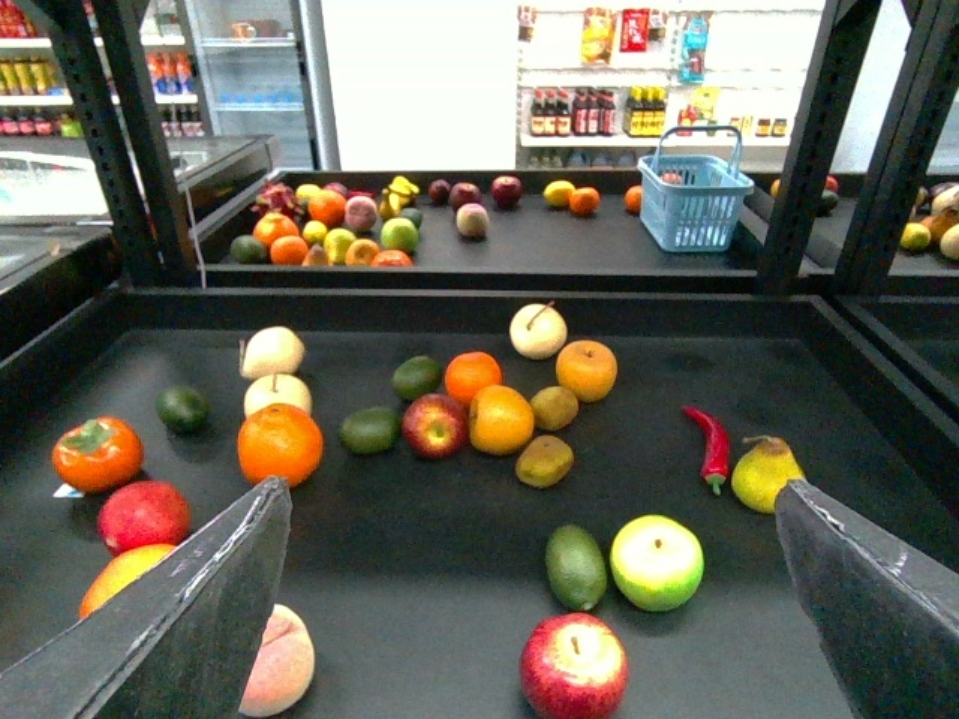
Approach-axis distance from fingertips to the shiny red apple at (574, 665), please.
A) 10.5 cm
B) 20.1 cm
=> B) 20.1 cm
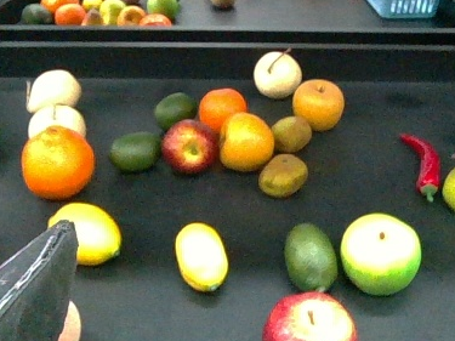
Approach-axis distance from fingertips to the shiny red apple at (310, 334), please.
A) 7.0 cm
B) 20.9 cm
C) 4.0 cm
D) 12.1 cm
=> B) 20.9 cm
